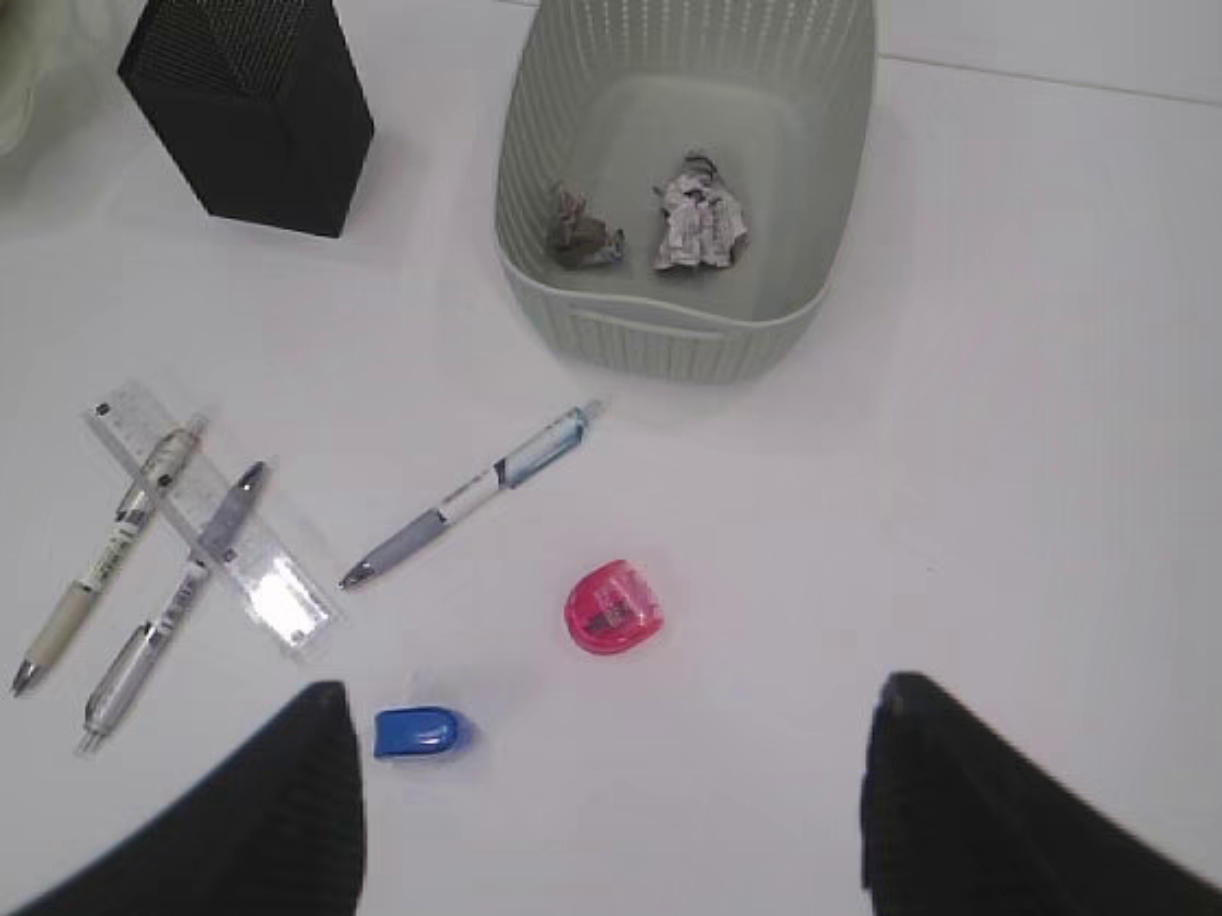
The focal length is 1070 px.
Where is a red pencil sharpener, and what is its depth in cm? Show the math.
Location: (617, 611)
Endpoints: (568, 631), (650, 590)
Span in the image = √((650 − 568)² + (631 − 590)²) = 92 px
True span ≈ 4.1 cm
Distance from the camera = focal length × true span / span in the image = 1070 × 4.1 / 92 = 47.7 cm
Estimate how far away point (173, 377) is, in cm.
53.7
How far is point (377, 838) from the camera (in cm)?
46.5
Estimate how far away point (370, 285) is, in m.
0.553
